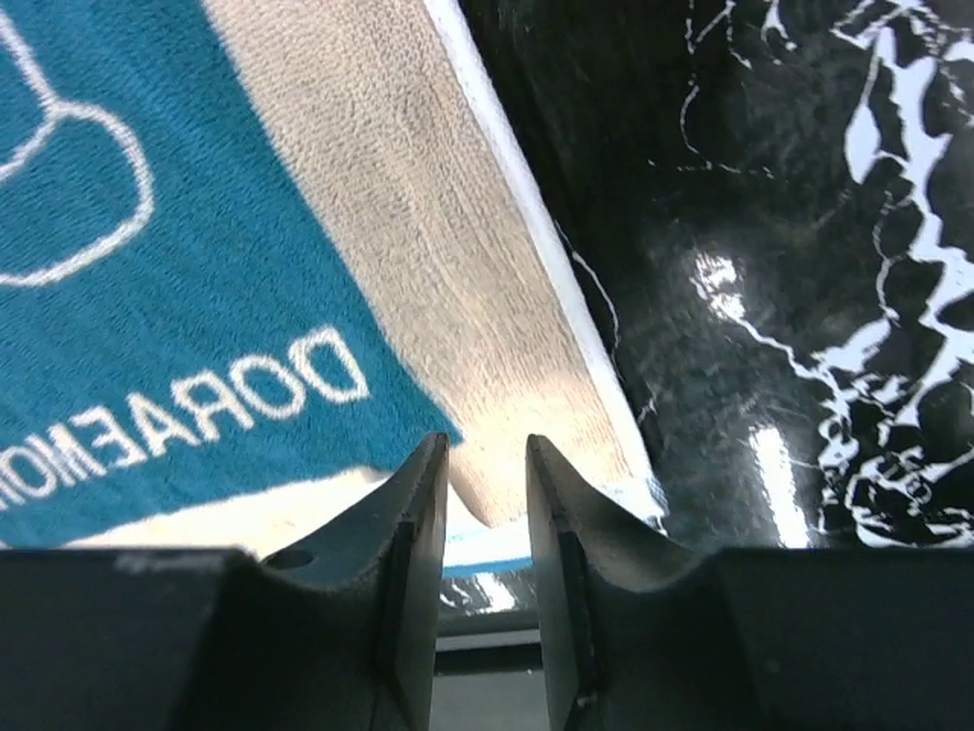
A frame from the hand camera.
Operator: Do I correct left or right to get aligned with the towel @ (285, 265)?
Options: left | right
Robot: left
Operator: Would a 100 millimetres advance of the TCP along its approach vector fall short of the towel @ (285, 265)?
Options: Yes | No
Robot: No
